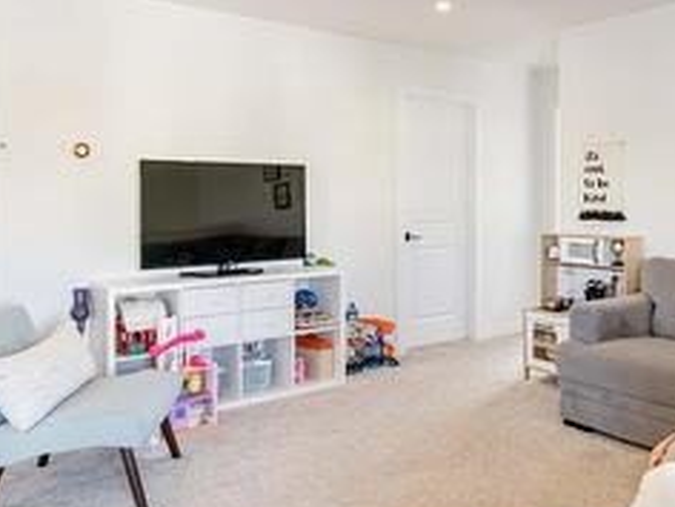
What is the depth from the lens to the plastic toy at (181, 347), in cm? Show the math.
Edge pixels: (152, 363), (207, 335)
Real span parallel to the image plane ≈ 33.7 cm
Span in pixels = √((207 − 152)² + (363 − 335)²) = 62 px
Focal length ≈ 650 px
Distance from the camera = focal length × real span ÷ span in pixels = 650 × 33.7 ÷ 62 = 353.3 cm
